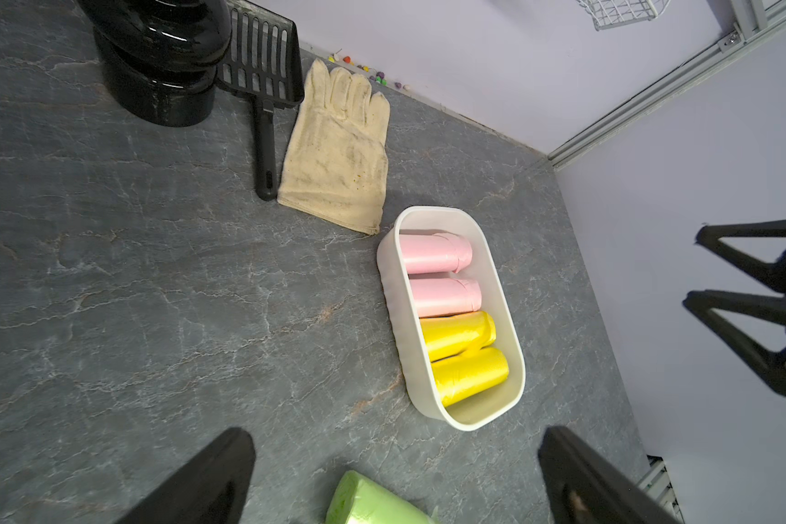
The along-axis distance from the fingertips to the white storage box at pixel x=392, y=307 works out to 24.9 cm.
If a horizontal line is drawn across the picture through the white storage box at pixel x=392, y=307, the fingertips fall below it.
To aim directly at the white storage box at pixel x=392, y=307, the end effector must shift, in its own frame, down.
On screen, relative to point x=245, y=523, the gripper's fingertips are higher.
